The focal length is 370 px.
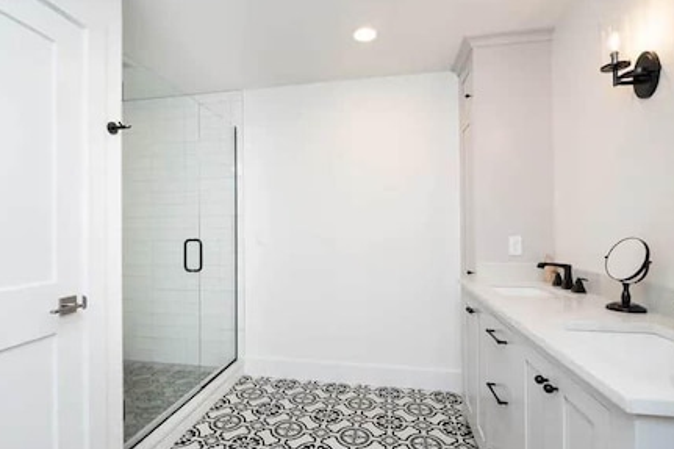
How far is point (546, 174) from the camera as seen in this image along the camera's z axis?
2.44m

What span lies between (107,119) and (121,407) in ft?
4.35

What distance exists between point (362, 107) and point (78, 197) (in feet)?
7.31

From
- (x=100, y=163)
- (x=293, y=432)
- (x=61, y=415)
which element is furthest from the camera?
(x=293, y=432)

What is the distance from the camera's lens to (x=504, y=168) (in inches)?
97.2

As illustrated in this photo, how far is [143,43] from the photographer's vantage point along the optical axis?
8.13 ft

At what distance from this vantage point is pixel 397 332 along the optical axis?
296 centimetres

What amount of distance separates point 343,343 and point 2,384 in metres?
2.26

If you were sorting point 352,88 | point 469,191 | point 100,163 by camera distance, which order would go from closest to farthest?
point 100,163, point 469,191, point 352,88

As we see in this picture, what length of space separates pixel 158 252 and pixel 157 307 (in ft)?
1.47

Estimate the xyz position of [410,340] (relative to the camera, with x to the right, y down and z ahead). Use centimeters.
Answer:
(58, 95, 294)

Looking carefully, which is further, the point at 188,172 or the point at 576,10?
the point at 188,172

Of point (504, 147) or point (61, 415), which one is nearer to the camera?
point (61, 415)

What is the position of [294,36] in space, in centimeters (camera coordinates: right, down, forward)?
(-28, -117, 248)

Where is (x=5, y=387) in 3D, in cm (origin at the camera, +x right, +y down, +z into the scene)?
(-113, 55, 116)

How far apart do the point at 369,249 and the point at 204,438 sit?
1.80 meters

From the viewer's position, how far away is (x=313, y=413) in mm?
2399

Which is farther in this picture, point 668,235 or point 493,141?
point 493,141

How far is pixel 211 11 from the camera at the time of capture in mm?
2185

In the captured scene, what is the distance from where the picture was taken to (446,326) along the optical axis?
2.91 metres

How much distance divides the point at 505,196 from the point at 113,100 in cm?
226

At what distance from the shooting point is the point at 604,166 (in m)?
1.89

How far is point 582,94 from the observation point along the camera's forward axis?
2.11 meters
